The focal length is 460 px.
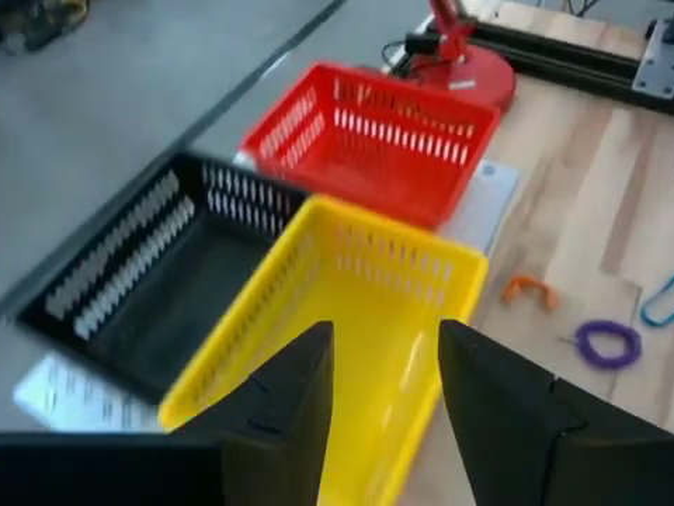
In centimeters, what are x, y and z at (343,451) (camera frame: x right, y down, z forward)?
(0.4, 10.9, 24.7)

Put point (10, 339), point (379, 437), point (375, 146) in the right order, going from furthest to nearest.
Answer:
point (10, 339)
point (375, 146)
point (379, 437)

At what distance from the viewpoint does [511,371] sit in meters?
0.08

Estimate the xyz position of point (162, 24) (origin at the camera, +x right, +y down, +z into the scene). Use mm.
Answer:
(-931, -1216, 2440)

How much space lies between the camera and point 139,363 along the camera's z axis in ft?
0.93

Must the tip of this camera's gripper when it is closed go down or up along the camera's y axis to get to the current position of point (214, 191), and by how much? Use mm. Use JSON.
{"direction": "up", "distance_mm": 64}

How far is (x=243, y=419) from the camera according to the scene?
60 millimetres

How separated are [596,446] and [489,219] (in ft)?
0.97

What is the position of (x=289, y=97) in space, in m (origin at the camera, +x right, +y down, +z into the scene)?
(-0.035, -0.116, 0.342)

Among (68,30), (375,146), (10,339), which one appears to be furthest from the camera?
(68,30)

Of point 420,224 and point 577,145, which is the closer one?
point 420,224

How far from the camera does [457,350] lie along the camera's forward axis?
9.1cm

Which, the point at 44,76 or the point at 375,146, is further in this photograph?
the point at 44,76

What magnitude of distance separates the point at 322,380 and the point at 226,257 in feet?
0.84

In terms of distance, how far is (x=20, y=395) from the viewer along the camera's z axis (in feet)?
0.92

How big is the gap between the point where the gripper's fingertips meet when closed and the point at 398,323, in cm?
17.9

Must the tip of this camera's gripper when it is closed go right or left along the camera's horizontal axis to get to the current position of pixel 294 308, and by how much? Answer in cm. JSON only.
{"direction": "left", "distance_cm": 3.9}

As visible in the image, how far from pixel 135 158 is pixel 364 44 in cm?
118.2

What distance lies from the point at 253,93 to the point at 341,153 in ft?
5.95

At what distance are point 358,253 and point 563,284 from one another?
0.883 ft

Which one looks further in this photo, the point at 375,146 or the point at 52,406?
the point at 375,146

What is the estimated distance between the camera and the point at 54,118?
205.5cm

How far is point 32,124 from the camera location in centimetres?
204.7

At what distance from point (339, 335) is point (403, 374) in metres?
0.05

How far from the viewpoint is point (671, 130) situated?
55.8 cm

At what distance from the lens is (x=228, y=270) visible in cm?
32.3

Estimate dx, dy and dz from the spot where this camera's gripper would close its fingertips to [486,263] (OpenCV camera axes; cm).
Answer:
(6.8, -1.4, 13.4)
